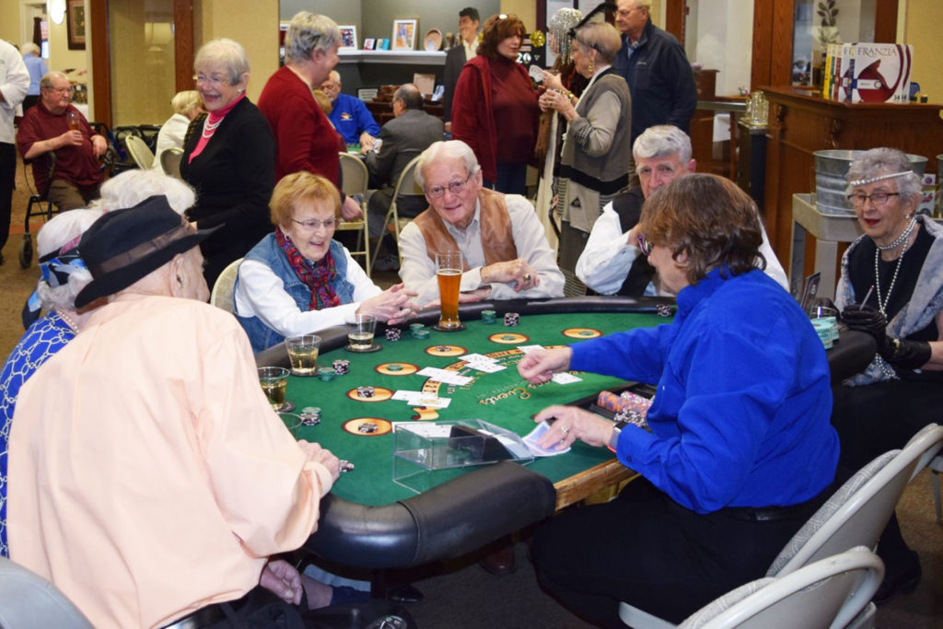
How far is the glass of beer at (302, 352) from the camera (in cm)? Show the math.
Endpoints: (302, 335), (302, 376)
Real span ≈ 10.1 cm
Apparent span = 376 - 335 = 41 px
Focal length ≈ 990 px
Depth = focal length · real span / apparent span = 990 · 10.1 / 41 = 243.9 cm
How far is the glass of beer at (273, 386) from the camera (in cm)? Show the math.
Endpoints: (276, 366), (276, 411)
Real span ≈ 9.9 cm
Apparent span = 411 - 366 = 45 px
Depth = focal length · real span / apparent span = 990 · 9.9 / 45 = 217.8 cm
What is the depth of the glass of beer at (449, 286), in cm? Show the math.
Endpoints: (449, 250), (450, 331)
Real span ≈ 24.0 cm
Apparent span = √((450 - 449)² + (331 - 250)²) = 81 px
Depth = focal length · real span / apparent span = 990 · 24.0 / 81 = 293.3 cm
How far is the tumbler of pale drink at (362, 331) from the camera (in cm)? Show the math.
Endpoints: (362, 314), (362, 352)
Real span ≈ 10.4 cm
Apparent span = 352 - 314 = 38 px
Depth = focal length · real span / apparent span = 990 · 10.4 / 38 = 270.9 cm
